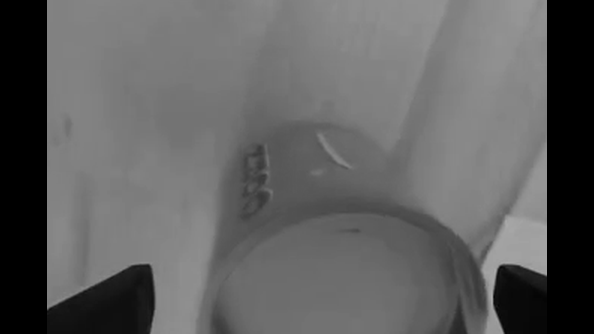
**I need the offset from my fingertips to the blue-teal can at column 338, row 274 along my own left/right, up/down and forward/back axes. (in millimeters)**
Estimate: 0 millimeters to the right, 3 millimeters up and 2 millimeters back.

